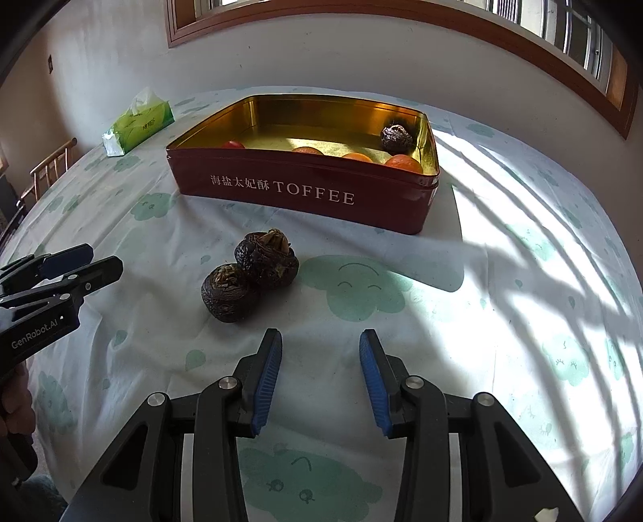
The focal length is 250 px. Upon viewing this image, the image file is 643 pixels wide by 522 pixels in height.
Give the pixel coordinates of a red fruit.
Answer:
[232,144]

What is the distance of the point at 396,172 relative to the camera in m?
0.14

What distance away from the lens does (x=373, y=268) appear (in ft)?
0.51

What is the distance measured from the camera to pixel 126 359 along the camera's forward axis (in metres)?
0.11

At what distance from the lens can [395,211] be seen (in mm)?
163

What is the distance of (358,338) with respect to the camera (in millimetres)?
129

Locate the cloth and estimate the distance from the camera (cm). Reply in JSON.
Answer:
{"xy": [522, 281], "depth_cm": 14.9}

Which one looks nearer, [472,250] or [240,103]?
[472,250]

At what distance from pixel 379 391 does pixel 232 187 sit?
0.18 meters

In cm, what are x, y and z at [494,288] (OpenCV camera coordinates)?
(12.5, 1.2, 14.6)

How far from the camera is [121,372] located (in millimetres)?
108

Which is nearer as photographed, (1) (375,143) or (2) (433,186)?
(2) (433,186)

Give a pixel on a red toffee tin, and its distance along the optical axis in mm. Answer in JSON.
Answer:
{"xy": [305, 192], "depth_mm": 173}

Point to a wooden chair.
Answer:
[50, 168]

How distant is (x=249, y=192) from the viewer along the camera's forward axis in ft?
0.61

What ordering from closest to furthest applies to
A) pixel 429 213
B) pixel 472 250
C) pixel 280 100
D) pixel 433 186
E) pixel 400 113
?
pixel 433 186 < pixel 472 250 < pixel 429 213 < pixel 400 113 < pixel 280 100

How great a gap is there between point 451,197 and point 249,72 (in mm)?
736

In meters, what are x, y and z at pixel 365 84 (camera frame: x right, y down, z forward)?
(0.117, -0.493, 0.503)

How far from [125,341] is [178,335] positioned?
1.74 inches

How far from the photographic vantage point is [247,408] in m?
0.07

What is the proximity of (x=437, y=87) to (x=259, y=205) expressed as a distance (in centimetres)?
58.6
